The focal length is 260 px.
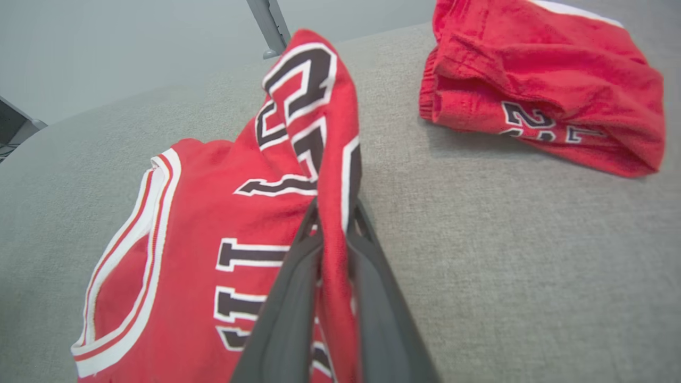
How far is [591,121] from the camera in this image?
0.139 metres

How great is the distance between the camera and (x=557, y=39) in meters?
0.172

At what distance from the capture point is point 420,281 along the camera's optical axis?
14.8cm

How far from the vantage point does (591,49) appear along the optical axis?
0.151 m

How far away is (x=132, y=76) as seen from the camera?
761 millimetres

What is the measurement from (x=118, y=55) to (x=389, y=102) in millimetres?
863

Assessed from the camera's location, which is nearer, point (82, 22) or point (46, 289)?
point (46, 289)

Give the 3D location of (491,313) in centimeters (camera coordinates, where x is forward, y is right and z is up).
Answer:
(13.3, 7.9, -6.4)

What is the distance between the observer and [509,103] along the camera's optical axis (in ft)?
0.519

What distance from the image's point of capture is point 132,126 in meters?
0.342

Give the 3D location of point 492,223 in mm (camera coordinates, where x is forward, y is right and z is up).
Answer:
(155, 93, -20)

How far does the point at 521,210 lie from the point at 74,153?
0.511 m

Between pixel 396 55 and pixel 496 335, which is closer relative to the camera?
pixel 496 335

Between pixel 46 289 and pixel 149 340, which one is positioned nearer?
pixel 149 340

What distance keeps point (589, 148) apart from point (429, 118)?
0.100 m

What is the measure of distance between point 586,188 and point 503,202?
0.049 m

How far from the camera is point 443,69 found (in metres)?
0.151
